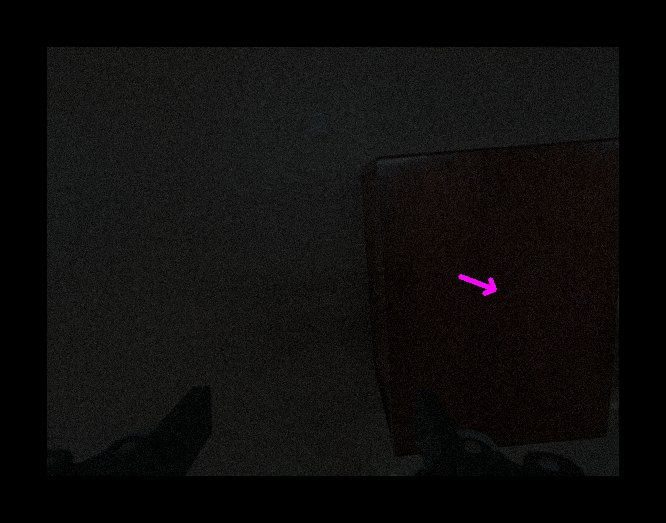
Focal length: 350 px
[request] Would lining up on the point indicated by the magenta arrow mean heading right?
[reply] Yep.
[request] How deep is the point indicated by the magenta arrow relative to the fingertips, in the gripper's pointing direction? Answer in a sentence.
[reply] The remaining forward travel before the fingers are even with the point indicated by the magenta arrow is 20.4 centimetres.
